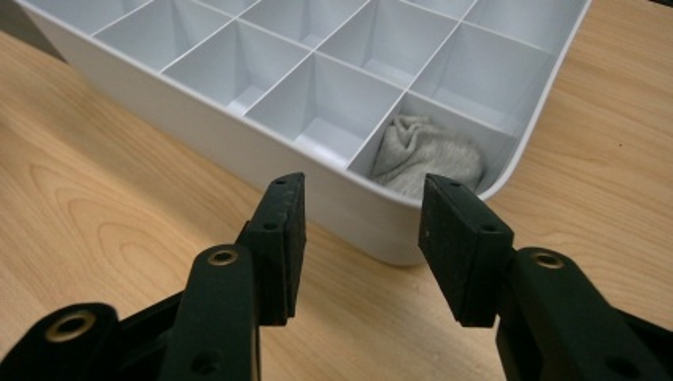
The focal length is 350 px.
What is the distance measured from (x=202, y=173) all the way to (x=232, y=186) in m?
0.02

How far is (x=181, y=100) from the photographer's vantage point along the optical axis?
165 mm

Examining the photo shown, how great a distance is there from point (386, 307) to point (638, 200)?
0.584 ft

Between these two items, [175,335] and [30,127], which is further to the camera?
[30,127]

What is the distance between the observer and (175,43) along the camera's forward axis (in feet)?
0.86

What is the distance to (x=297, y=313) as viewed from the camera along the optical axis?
17.9cm

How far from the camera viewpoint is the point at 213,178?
22.3cm

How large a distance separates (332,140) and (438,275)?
0.16 m

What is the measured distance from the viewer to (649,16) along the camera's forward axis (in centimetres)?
31.9

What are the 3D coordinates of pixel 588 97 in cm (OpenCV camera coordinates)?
(19.6, -7.3, 26.4)

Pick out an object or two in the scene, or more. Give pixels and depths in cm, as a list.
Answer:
- small crumpled grey cloth [427, 156]: 18.3 cm
- light wooden bench [96, 197]: 21.6 cm
- white plastic compartment tray [238, 150]: 17.5 cm

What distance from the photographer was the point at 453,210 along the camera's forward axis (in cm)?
8.3

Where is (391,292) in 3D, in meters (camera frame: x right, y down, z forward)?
(0.030, 0.054, 0.185)

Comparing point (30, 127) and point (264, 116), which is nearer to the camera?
point (264, 116)

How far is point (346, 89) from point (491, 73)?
0.10 m

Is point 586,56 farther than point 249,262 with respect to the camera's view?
Yes

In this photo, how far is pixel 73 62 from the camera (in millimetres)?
232

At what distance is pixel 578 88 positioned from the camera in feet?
0.88
